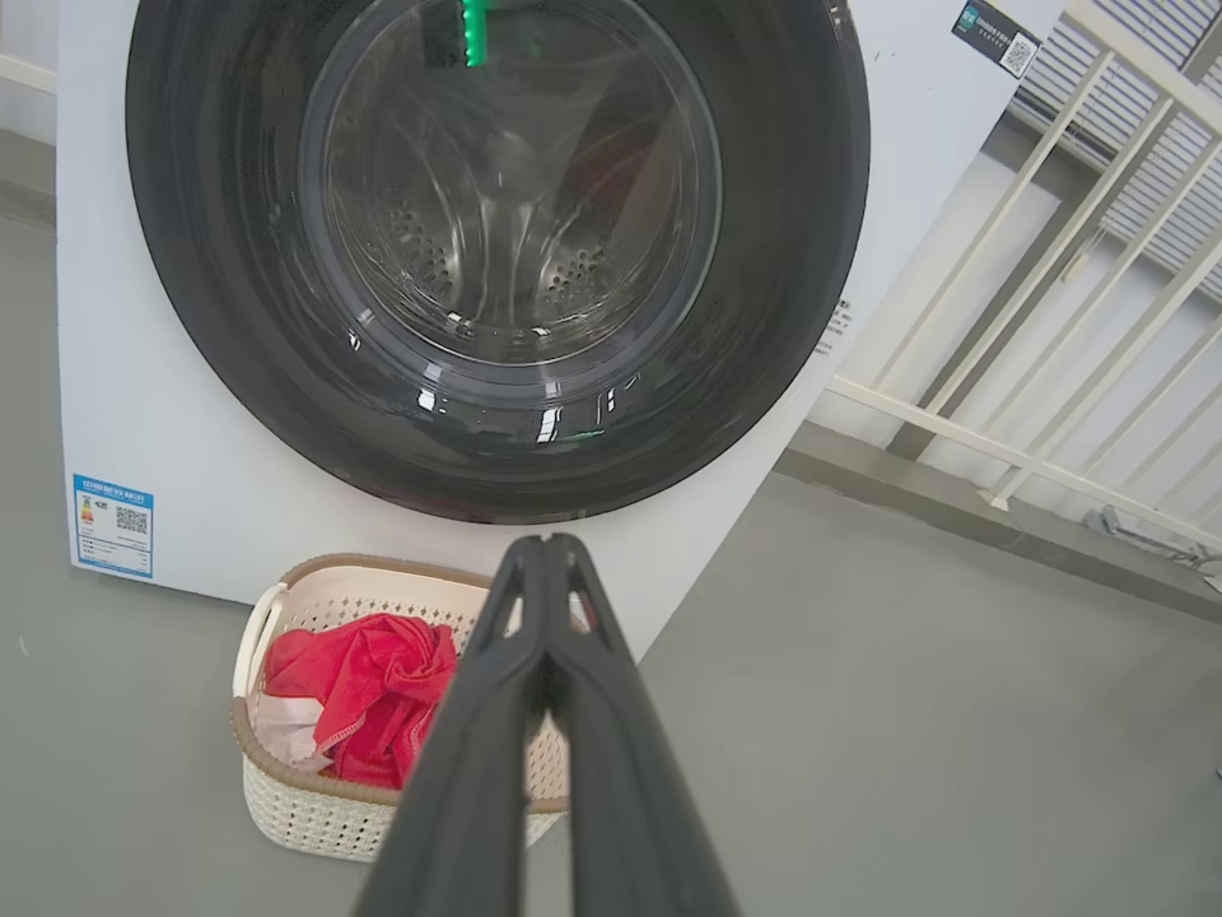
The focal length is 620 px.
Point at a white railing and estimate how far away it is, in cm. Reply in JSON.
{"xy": [1218, 507], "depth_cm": 197.1}
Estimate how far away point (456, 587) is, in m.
0.625
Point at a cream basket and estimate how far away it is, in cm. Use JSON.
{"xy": [325, 817], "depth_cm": 43.8}
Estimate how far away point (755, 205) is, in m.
0.438
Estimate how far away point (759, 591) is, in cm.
109.7
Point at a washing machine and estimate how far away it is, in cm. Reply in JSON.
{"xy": [489, 240], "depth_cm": 48.9}
